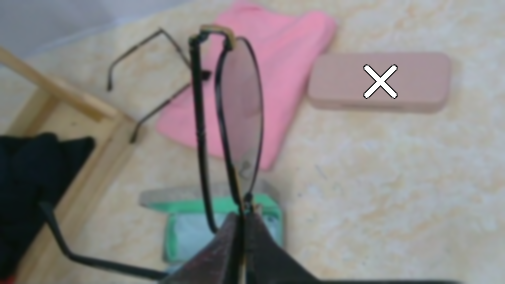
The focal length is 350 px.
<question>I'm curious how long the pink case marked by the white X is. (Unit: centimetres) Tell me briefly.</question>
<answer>Looks like 16.4 cm.</answer>
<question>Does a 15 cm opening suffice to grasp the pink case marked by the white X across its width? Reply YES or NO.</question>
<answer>YES.</answer>
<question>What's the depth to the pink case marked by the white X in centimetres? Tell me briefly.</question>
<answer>Approximately 42.2 cm.</answer>
